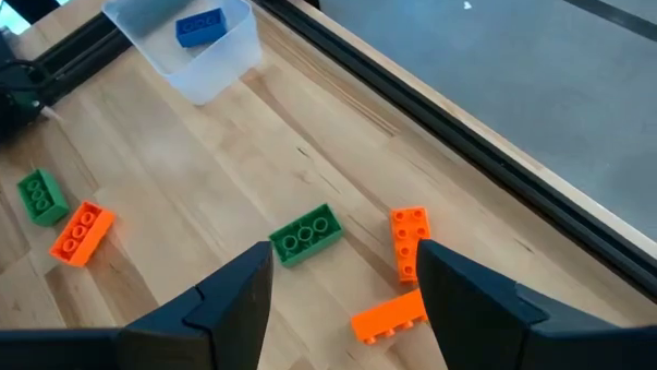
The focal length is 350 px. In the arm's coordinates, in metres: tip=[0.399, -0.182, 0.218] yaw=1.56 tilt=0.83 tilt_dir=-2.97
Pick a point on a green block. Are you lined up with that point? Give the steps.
Green block: at (305, 234)
Spot straight below the gripper: (376, 320)
Offset right in the image ~ -0.061 m
Offset up in the image ~ 0.079 m
Image right, in the arm's axes = (cos(yaw), sin(yaw)) = (cos(1.56), sin(1.56)) = (0.011, 1.000)
Image up, in the arm's axes = (-sin(yaw), cos(yaw)) = (-1.000, 0.011)
Move = offset right * image right + offset up * image up = -0.061 * (0.011, 1.000) + 0.079 * (-1.000, 0.011) = (-0.080, -0.060) m
New position = tip + move = (0.399, -0.182) + (-0.080, -0.060) = (0.319, -0.242) m
Length of the move = sqrt((-0.080)**2 + (-0.060)**2) = 0.100 m
Lined up (within 0.02 m)? 0.100 >= 0.02, so no
